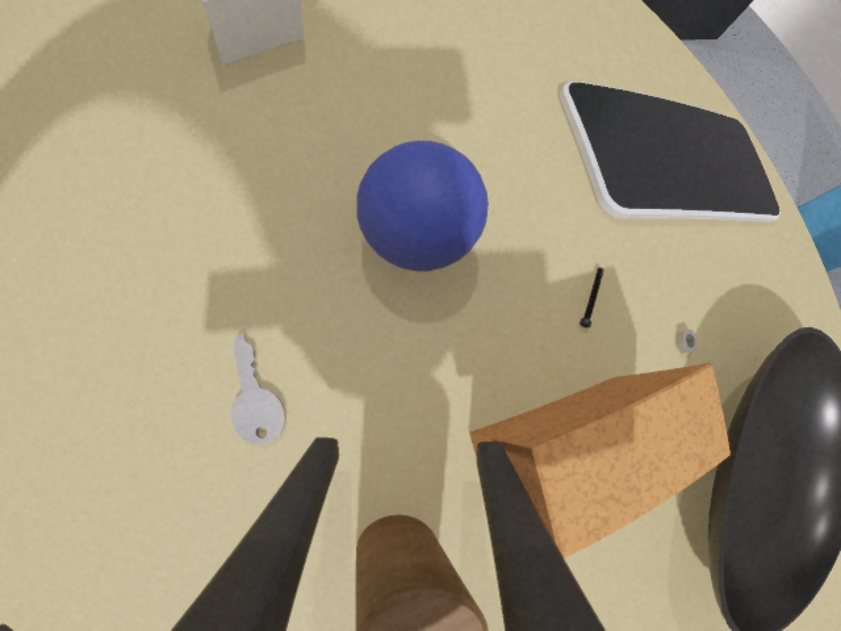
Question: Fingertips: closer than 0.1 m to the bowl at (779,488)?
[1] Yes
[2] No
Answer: [2] No

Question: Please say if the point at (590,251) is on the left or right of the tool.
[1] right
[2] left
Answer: [1] right

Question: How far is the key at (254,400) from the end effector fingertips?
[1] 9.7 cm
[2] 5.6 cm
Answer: [2] 5.6 cm

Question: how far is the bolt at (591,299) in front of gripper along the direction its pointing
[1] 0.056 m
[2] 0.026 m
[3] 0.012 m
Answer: [1] 0.056 m

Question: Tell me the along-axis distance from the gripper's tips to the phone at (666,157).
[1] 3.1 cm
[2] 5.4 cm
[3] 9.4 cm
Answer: [3] 9.4 cm

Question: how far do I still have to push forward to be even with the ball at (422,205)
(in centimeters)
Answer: 1.9 cm

